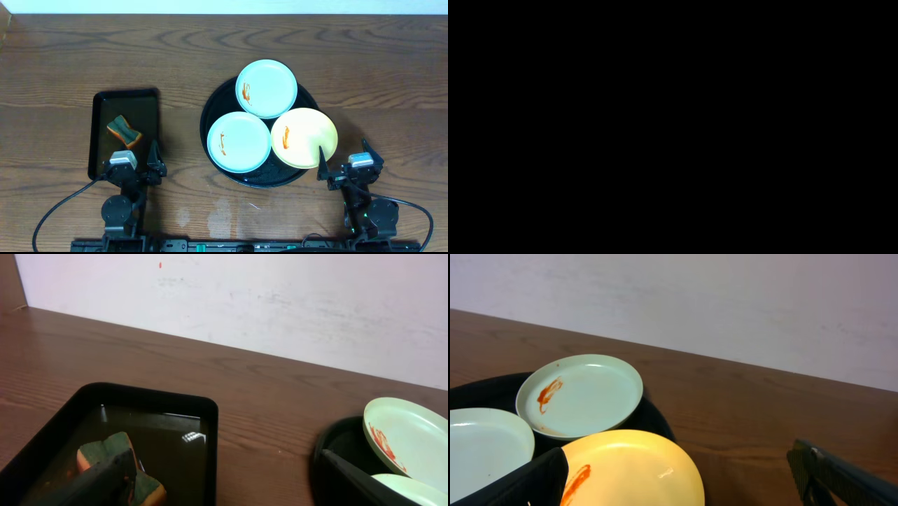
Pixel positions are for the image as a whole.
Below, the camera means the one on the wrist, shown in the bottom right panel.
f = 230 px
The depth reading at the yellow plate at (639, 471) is 26.1 centimeters.
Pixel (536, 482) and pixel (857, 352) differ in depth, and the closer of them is pixel (536, 482).
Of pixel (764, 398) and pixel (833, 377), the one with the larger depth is pixel (833, 377).
